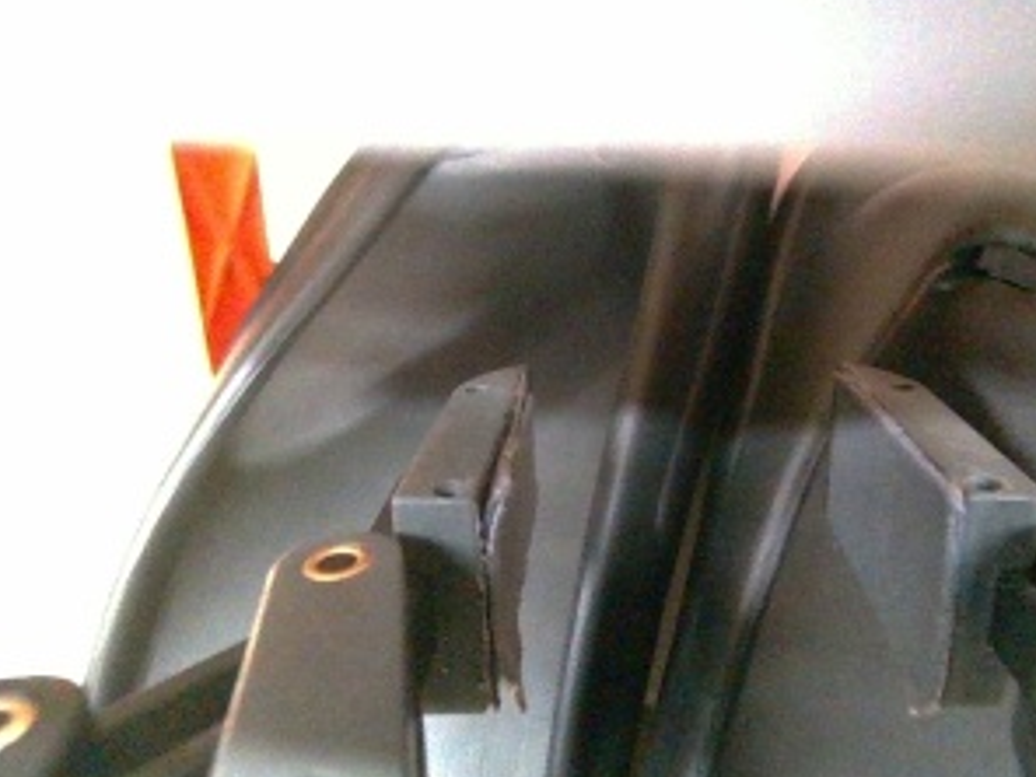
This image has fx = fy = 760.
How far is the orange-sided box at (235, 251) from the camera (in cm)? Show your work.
Actual span ≈ 1.7 cm
Endpoints: (193, 259), (269, 245)
Span in pixels = √((269 − 193)² + (259 − 245)²) = 77 px
Depth = focal length × actual span ÷ span in pixels = 760 × 1.7 ÷ 77 = 16.8 cm
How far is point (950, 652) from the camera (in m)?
0.08
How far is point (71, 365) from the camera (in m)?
0.21
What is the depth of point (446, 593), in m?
0.07
